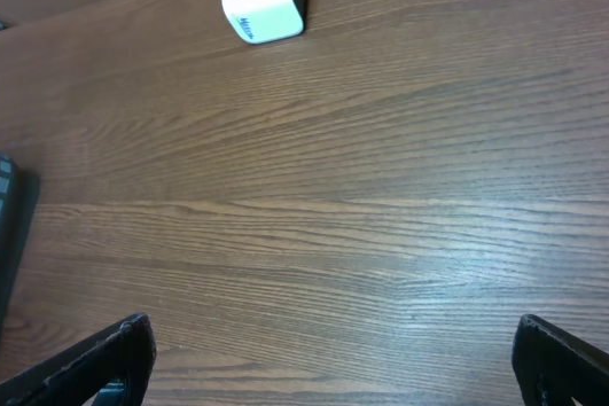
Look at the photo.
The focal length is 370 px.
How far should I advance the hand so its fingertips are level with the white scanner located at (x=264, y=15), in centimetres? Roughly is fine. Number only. 41
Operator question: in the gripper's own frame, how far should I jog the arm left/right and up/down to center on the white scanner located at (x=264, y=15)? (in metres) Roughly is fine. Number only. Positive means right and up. (-0.08, 0.09)
